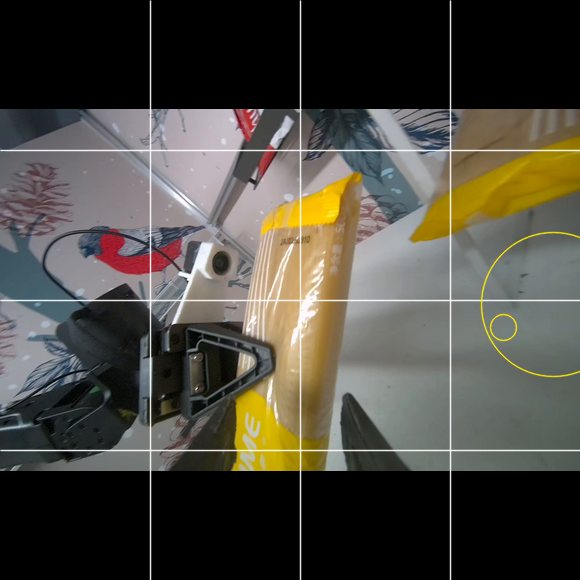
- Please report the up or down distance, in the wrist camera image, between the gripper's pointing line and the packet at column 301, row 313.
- Up by 24 mm
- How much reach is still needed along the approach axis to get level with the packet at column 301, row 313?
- 33 mm
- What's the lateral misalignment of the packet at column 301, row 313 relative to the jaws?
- Right by 8 mm
